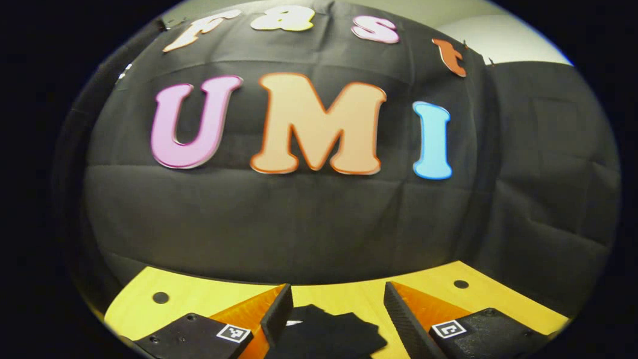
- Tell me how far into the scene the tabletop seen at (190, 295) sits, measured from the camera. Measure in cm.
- That's 30.1 cm.
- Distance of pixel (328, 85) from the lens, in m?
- 0.463 m.
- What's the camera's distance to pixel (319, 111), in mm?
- Close to 455 mm.
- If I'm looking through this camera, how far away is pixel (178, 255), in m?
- Approximately 0.395 m.
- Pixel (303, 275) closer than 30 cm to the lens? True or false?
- false
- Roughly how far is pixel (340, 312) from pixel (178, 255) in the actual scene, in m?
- Estimated: 0.469 m.
